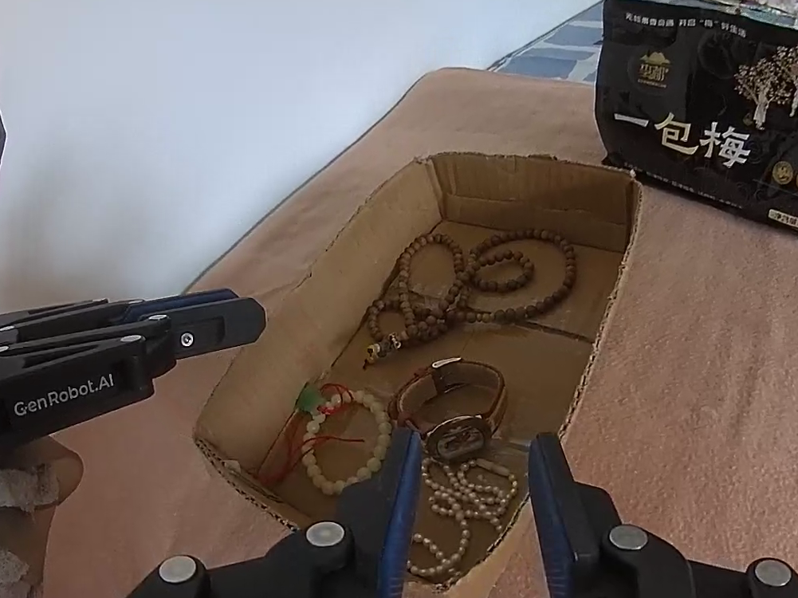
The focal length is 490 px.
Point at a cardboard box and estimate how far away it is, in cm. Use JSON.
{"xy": [465, 197], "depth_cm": 36.4}
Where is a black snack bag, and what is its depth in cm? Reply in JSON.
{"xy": [771, 121], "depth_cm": 27.9}
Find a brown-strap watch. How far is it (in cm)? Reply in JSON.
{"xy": [461, 438], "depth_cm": 23.3}
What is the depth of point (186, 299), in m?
0.182
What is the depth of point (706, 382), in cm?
24.9
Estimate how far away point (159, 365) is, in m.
0.138
